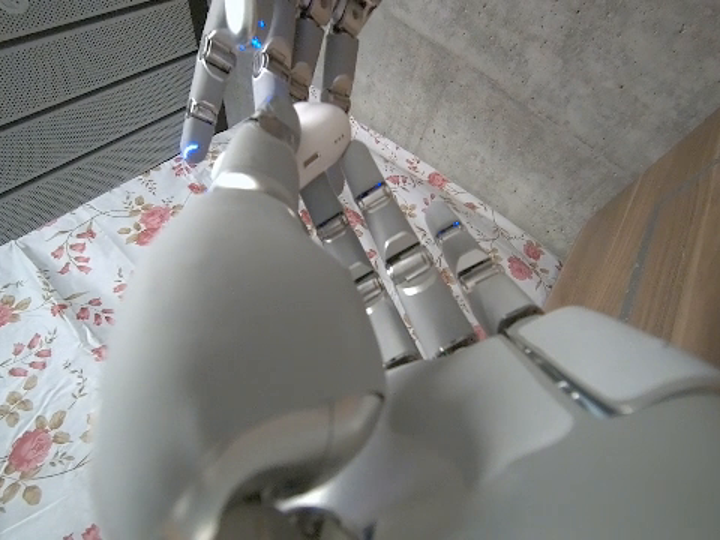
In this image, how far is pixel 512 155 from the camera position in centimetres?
89.8

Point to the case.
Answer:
(323, 135)

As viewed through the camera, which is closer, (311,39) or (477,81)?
(311,39)

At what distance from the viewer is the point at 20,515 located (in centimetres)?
42.4

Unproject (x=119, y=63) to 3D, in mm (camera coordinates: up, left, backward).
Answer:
(684, 870, -1219)

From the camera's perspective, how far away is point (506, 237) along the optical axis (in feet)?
2.89

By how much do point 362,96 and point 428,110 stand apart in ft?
0.78

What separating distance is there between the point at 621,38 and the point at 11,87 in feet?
5.27

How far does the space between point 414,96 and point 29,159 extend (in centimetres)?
132.5

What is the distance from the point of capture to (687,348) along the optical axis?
0.31 m

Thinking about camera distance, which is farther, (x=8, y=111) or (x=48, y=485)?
(x=8, y=111)

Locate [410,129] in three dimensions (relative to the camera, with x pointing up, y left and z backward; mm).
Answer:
(396, -155, -1037)

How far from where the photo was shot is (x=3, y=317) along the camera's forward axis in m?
0.54

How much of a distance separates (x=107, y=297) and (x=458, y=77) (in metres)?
0.91

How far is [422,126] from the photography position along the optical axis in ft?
3.31

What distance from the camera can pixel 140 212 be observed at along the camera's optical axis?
2.292 ft

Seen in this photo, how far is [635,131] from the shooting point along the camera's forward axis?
71.7 centimetres
